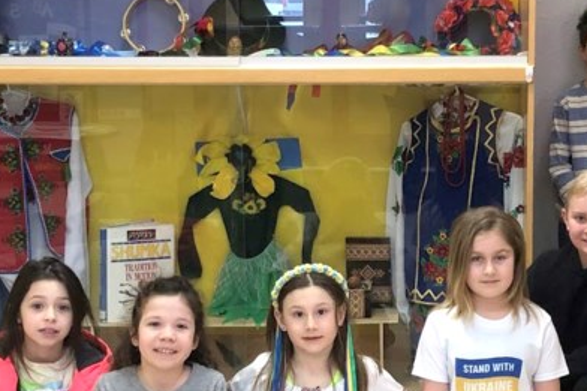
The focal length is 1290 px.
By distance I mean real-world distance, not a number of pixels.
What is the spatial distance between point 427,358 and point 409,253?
127 centimetres

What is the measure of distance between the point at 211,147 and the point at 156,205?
28 cm

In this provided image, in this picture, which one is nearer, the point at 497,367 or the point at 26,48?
the point at 497,367

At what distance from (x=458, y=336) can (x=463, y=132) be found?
51.1 inches

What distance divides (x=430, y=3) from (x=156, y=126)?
103 centimetres

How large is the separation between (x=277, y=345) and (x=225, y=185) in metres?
1.44

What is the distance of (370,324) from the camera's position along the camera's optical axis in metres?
4.35

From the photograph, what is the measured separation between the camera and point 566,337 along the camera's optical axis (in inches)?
141

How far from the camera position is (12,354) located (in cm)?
315

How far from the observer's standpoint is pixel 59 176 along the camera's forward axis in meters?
4.46

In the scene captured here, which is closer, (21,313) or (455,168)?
(21,313)

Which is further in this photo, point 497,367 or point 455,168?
point 455,168

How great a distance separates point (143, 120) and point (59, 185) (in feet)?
1.17

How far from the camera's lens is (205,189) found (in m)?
4.49

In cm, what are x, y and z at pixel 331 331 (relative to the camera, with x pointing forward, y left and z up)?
(303, -9, -32)

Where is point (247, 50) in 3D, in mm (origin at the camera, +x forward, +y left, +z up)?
(4304, 150, 482)

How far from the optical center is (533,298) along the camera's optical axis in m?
3.65

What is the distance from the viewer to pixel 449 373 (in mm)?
3137

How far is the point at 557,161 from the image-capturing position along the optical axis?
433 centimetres

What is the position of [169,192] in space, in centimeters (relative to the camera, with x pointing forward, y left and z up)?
(452, 43, 1)

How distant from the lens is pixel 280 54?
4273 mm
